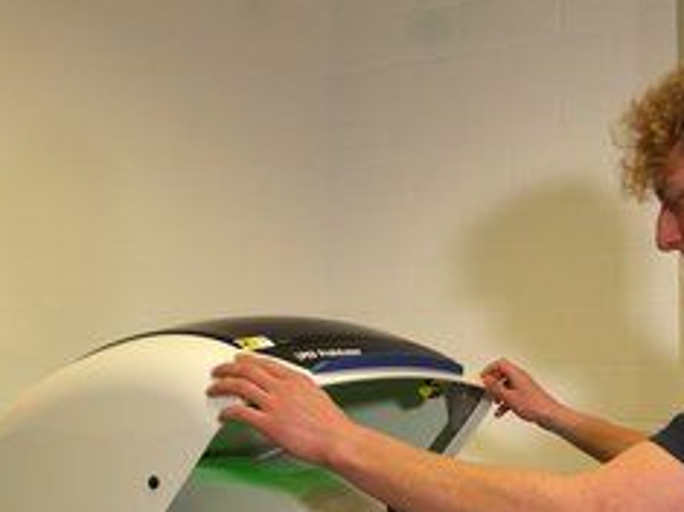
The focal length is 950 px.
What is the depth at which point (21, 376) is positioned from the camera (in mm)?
1684

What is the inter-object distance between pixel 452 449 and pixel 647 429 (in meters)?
0.65

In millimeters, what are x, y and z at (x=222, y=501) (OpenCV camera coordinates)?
(-128, 281, 1062)

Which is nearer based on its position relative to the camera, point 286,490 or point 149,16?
point 286,490

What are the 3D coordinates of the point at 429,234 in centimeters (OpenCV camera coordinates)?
(22, -4, 223)

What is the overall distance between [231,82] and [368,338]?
3.85 feet

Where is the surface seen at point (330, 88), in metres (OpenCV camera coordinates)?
(-0.01, -0.40, 2.46)

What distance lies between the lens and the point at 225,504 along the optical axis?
106 centimetres

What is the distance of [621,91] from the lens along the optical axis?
6.58 feet

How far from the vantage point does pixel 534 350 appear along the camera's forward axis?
2038 mm

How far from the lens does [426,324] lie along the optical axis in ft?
7.21

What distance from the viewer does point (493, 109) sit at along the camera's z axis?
217cm

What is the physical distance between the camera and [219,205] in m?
2.11

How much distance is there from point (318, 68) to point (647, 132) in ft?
4.33

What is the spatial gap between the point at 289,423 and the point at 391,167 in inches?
56.3

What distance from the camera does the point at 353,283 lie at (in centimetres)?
233

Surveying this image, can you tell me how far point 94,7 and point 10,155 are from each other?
0.36 metres

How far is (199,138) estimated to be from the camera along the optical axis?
2.09m

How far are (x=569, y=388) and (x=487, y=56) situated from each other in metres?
0.78
